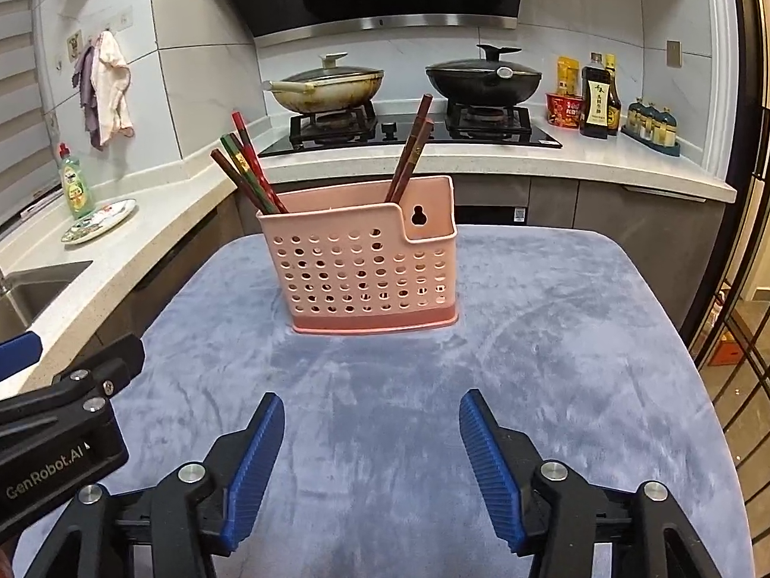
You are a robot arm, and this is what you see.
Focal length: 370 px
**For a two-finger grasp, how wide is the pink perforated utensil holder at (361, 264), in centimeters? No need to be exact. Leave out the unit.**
18

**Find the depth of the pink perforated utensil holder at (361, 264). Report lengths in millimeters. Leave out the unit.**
348

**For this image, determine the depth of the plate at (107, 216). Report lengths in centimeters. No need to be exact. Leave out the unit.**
66

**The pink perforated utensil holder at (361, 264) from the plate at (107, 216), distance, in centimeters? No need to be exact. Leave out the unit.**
69

